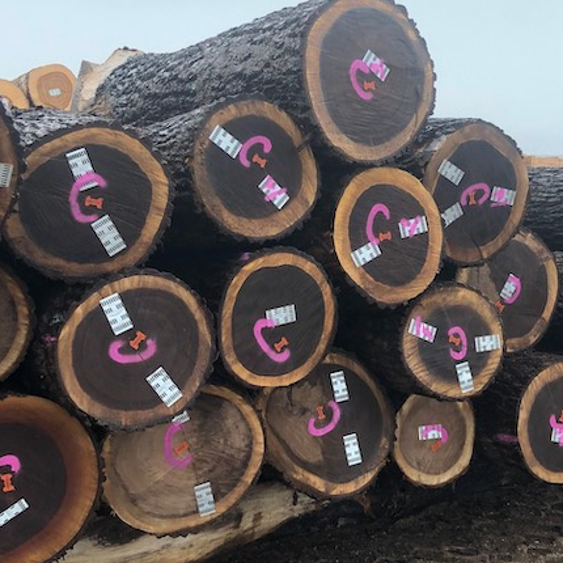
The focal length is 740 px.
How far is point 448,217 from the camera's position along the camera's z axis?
11.4 feet

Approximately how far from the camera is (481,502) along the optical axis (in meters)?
4.16

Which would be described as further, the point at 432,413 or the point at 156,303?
the point at 432,413

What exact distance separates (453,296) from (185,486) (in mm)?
1444

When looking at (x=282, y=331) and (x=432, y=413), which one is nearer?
(x=282, y=331)

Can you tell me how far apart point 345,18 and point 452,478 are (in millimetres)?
2199

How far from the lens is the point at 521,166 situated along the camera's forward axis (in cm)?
357

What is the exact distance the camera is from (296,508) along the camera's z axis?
3.52 metres

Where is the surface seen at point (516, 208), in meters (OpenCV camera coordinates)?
(1.15, -0.35, 3.56)

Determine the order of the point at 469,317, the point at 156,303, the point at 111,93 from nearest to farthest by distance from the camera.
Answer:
the point at 156,303, the point at 469,317, the point at 111,93

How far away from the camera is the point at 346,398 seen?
10.8ft

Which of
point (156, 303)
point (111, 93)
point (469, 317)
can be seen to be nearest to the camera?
point (156, 303)

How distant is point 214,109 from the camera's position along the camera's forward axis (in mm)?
2776

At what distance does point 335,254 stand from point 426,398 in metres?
1.01

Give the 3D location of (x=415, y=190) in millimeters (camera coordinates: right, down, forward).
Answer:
(582, -393, 3181)

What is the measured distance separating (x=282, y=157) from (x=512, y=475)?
8.70ft

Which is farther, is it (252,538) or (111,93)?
(111,93)

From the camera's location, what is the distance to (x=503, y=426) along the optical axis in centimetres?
361

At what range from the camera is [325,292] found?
2.99 metres

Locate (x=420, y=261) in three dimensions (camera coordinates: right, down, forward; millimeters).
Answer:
(602, -87, 3159)

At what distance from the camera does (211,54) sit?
3.67 m

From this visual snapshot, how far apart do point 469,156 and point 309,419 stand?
1.45 metres

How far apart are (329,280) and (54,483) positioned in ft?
4.25
